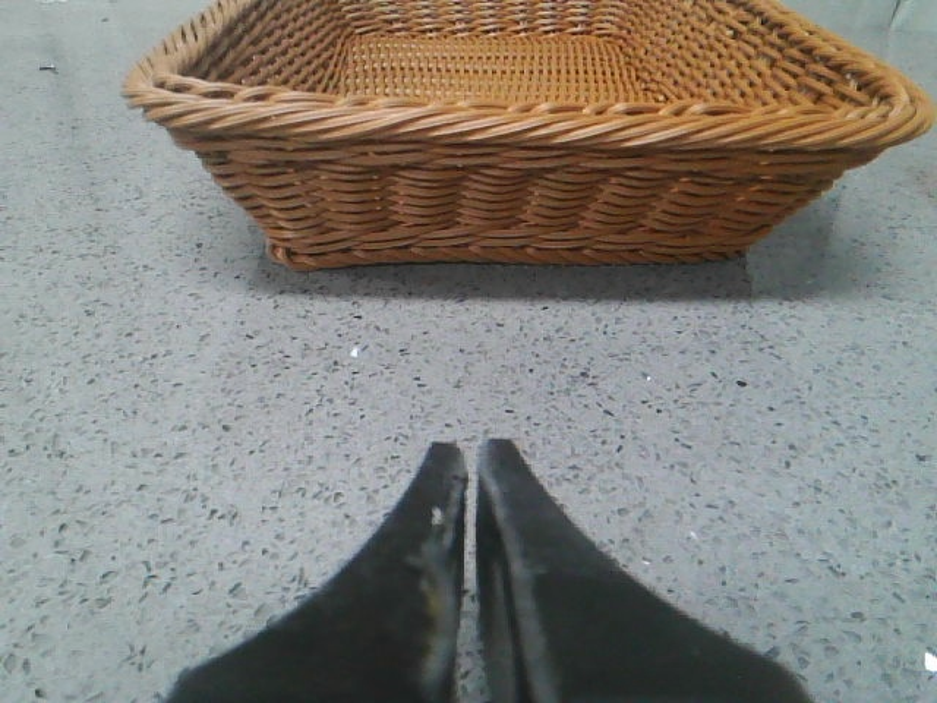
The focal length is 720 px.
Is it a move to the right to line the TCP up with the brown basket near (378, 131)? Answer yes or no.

no

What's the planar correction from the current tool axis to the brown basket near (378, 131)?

left by 0.02 m and up by 0.05 m

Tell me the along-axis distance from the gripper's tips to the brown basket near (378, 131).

0.10 m

